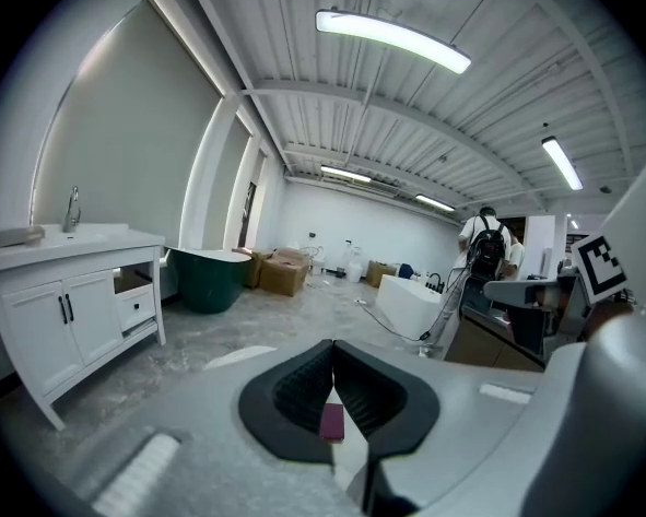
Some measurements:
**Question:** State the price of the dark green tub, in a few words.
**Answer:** Can't tell from the photo

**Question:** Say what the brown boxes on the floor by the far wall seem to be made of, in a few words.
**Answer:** Brown cardboard

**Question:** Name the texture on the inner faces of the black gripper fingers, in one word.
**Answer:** Ridged

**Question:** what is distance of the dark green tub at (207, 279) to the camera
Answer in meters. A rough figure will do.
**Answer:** Relative to the camera, the dark green tub at (207, 279) sits at a depth of 1.3 metres.

